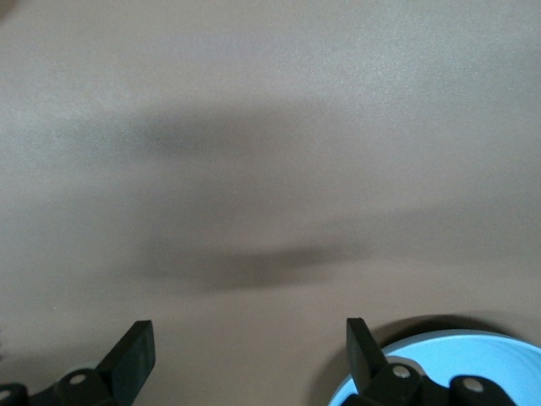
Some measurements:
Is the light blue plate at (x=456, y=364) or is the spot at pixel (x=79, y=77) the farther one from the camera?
light blue plate at (x=456, y=364)
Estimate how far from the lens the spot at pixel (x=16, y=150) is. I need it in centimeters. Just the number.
22.0
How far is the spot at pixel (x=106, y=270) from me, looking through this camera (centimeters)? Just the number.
24.3
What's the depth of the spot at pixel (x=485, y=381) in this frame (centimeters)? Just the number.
9.5
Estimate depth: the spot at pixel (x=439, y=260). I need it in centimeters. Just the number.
22.3
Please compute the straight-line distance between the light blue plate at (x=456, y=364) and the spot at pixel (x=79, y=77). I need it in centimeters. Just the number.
32.9
